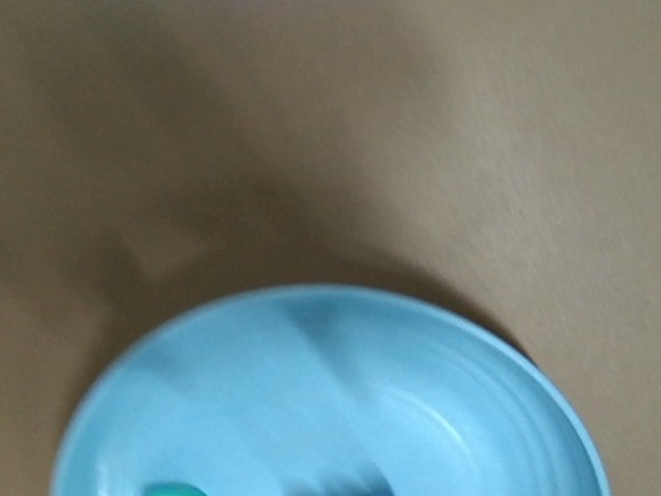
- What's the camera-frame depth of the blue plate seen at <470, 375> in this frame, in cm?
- 21.2 cm
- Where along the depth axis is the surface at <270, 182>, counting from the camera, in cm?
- 21.5 cm
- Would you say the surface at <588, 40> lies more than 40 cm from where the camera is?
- No
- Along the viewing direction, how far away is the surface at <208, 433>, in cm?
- 22.6 cm
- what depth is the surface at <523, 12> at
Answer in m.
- 0.201 m
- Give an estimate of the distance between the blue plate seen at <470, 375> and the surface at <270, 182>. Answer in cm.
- 9.2 cm
